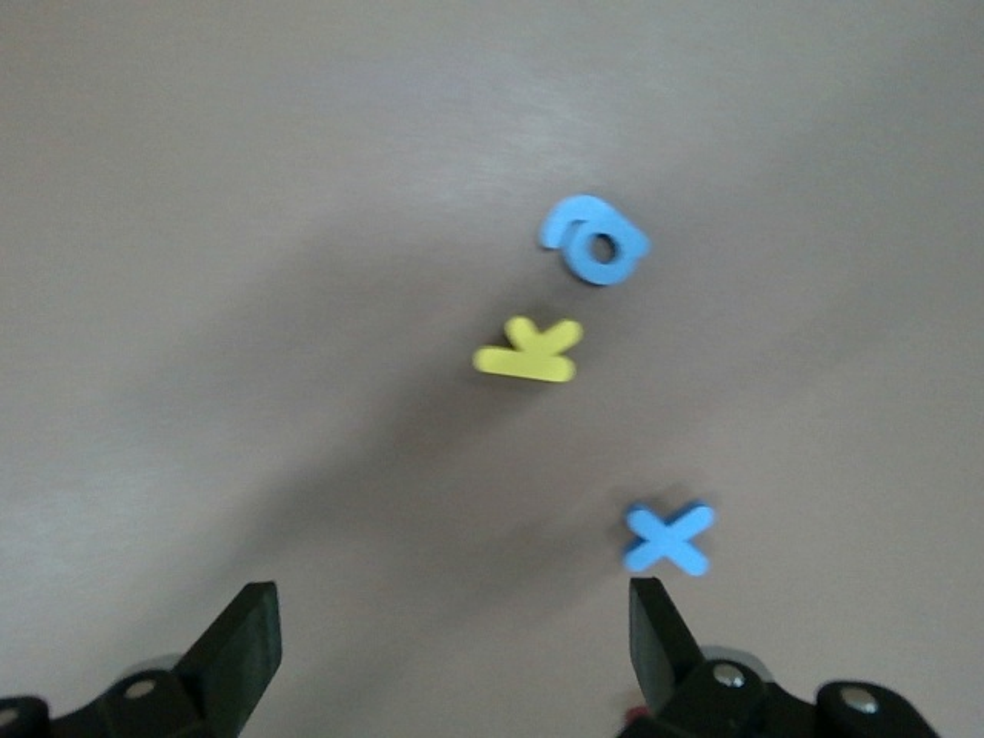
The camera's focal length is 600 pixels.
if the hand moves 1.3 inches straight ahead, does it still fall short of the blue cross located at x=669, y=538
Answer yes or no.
yes

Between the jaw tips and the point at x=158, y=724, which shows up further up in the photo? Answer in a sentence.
The jaw tips are further up in the photo.

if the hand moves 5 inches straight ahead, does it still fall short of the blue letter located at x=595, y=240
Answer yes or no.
no

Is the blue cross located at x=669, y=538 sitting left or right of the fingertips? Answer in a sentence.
To center on the blue cross located at x=669, y=538, the arm must translate right.

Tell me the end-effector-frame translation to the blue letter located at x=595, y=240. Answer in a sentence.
The gripper should go 4.6 centimeters right, 9.9 centimeters up and 5.2 centimeters forward.

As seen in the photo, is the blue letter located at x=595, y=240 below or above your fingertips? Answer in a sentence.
The blue letter located at x=595, y=240 appears above the fingertips in the photo.

